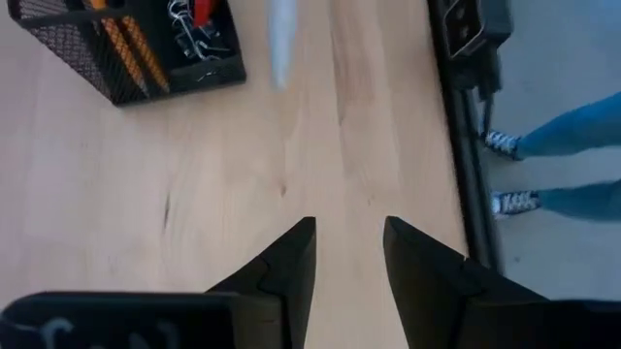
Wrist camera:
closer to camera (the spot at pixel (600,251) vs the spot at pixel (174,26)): the spot at pixel (174,26)
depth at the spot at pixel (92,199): 23 cm
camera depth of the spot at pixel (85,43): 17 cm
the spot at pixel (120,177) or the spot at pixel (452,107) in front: the spot at pixel (120,177)
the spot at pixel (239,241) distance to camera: 24 cm
